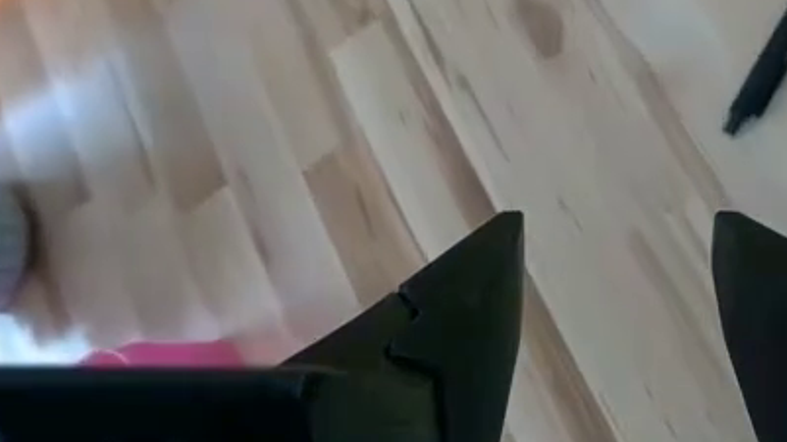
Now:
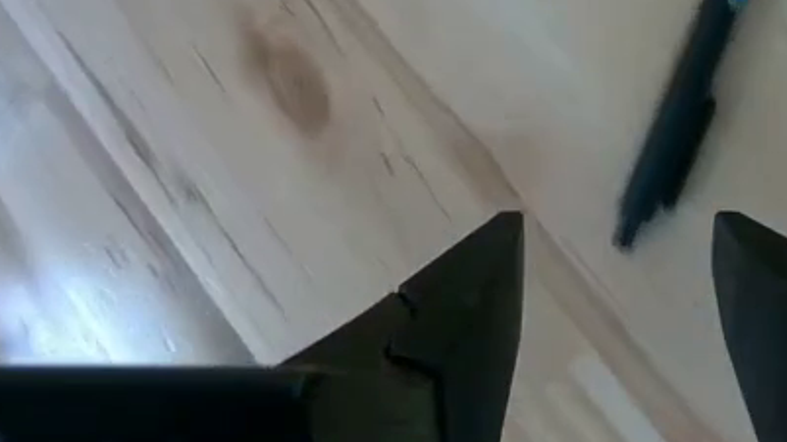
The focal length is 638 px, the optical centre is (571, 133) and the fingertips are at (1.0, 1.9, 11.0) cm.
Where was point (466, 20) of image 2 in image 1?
[653, 1]
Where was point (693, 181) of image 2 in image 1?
[773, 104]
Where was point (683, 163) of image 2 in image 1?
[768, 93]
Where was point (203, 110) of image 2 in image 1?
[481, 37]
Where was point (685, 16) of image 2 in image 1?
[780, 11]
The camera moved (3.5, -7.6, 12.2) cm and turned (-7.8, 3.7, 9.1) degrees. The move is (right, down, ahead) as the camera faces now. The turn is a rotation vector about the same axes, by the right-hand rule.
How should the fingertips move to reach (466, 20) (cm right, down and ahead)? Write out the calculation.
In image 1: (653, 1)
Lens distortion: small
Corrected for the turn = (653, 1) rotated by (7.8, -3.7, -9.1) degrees = (584, -100)
Shift in y = -100 - 20 = -120 px
Pixels from centre = -100 - 133 = -233 px
Depth = (focal length * move down - pixels from centre * move ahead) / shift = (638 * (-7.6) - (-233) * 12.2) / (-120) = (-4848.8 - (-2842.6)) / (-120) = -2006.2 / (-120) = 16.7 cm
Right of the camera = (x - centre x) * depth / focal length = (466 - 571) * 16.7 / 638 = -2.7 cm
Down from the camera = (y - centre y) * depth / focal length = (20 - 133) * 16.7 / 638 = -3.0 cm
Offset = (right, down, depth) - fingertips = (-2.7, -3.0, 16.7) - (1.0, 1.9, 11.0) = (-3.7, -4.9, 5.7) cm
Between the fingers? no
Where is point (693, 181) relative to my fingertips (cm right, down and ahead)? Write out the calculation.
In image 1: (773, 104)
Lens distortion: small
Corrected for the turn = (773, 104) rotated by (7.8, -3.7, -9.1) degrees = (718, -11)
Shift in y = -11 - 181 = -192 px
Pixels from centre = -11 - 133 = -144 px
Depth = (focal length * move down - pixels from centre * move ahead) / shift = (638 * (-7.6) - (-144) * 12.2) / (-192) = (-4848.8 - (-1756.8)) / (-192) = -3092 / (-192) = 16.1 cm
Right of the camera = (x - centre x) * depth / focal length = (693 - 571) * 16.1 / 638 = 3.1 cm
Down from the camera = (y - centre y) * depth / focal length = (181 - 133) * 16.1 / 638 = 1.2 cm
Offset = (right, down, depth) - fingertips = (3.1, 1.2, 16.1) - (1.0, 1.9, 11.0) = (2.1, -0.7, 5.1) cm
Between the fingers? no
